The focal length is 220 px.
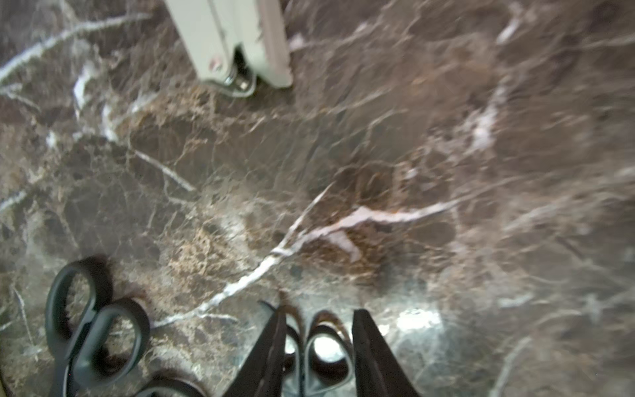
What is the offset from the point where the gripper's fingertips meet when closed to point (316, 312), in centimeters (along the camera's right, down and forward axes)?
(0.0, 0.7, 2.7)

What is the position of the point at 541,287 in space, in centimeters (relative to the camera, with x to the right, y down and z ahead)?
(10.5, 3.8, 10.3)

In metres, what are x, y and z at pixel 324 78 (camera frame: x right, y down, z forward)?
(0.005, -0.054, 0.108)

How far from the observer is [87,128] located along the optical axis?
132mm

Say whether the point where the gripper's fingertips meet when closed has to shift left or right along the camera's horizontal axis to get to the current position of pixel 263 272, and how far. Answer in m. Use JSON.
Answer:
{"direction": "left", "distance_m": 0.029}

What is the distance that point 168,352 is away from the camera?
5.55 inches

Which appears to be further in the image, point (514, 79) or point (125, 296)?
point (125, 296)

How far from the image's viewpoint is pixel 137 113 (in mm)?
126

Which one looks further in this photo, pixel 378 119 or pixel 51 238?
pixel 51 238

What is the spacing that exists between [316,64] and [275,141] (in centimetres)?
4.0

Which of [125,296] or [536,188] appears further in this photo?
[125,296]

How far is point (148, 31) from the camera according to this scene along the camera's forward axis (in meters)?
0.12

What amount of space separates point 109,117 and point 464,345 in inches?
8.85

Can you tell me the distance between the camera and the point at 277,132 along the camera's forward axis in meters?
0.12

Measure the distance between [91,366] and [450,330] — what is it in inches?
8.55

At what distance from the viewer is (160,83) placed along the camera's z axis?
122mm

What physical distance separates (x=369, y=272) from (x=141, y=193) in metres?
0.14

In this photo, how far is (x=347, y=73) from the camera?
0.11 m

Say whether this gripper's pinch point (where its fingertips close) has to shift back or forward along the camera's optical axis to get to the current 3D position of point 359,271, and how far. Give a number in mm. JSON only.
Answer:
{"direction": "forward", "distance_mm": 21}

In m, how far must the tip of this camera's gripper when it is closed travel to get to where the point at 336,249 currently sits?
0.04

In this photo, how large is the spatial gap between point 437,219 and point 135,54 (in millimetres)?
179

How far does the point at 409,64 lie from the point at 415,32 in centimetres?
1.3

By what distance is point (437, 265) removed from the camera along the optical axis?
0.11 m

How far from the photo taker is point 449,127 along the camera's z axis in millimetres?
102

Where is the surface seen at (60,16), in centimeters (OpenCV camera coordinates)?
(-14.6, -9.7, 12.7)
